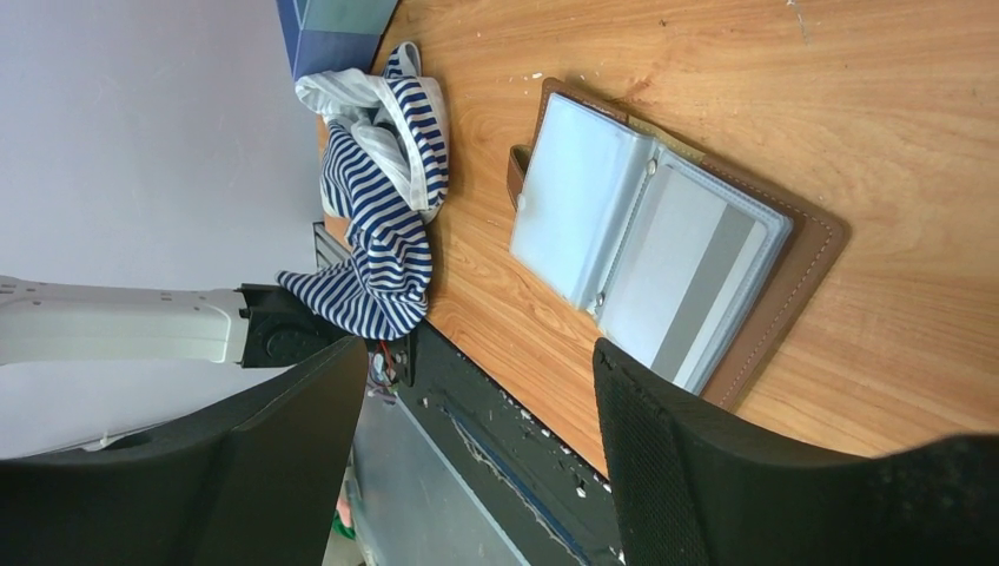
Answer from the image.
Prompt: Along the approach axis only, how far from the fingertips to the brown stitched cover @ (x=820, y=232)?
Response: The brown stitched cover @ (x=820, y=232): 38mm.

Prompt: Sideways distance, fingertips to the brown stitched cover @ (x=820, y=232)?
Response: 114mm right, more or less.

